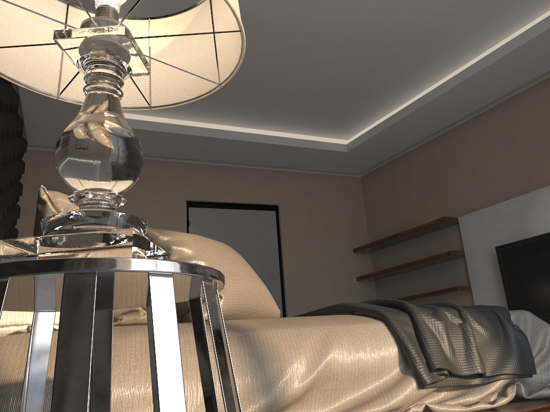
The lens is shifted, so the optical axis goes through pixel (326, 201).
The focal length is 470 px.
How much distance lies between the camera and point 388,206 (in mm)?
5385

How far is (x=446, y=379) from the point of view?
56.6 inches

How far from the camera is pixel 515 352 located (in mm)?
1591

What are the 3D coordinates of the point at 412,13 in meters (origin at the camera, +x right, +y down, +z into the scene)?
(0.60, -1.32, 3.31)

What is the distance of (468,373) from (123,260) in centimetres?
122

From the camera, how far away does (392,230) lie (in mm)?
5279

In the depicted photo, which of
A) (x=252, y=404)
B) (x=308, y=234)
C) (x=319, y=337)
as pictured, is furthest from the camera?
(x=308, y=234)

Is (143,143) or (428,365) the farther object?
(143,143)

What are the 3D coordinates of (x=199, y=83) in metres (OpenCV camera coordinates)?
(-0.27, -0.25, 1.00)

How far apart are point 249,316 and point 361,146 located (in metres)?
3.42

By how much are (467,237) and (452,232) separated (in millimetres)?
214

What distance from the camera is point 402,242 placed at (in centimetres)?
513

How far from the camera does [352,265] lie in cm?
537

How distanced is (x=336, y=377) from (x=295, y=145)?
3648 mm

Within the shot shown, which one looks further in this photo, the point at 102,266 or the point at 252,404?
the point at 252,404

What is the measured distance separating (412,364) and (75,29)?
1.19m

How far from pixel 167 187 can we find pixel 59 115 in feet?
4.02

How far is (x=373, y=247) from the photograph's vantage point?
5.24m

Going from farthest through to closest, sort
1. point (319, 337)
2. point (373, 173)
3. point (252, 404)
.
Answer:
1. point (373, 173)
2. point (319, 337)
3. point (252, 404)

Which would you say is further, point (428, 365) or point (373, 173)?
point (373, 173)

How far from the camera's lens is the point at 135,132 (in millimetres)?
4176

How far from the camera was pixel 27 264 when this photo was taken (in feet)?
1.68

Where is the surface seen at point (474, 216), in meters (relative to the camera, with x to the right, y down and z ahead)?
(1.37, 0.15, 4.38)
